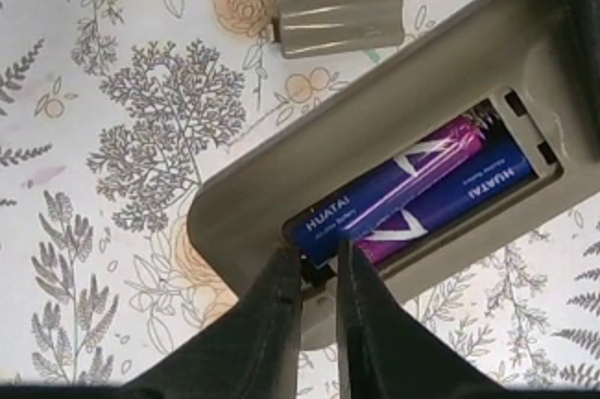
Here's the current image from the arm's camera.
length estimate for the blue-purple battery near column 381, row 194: 4.6 cm
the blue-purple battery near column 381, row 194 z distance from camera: 14.9 cm
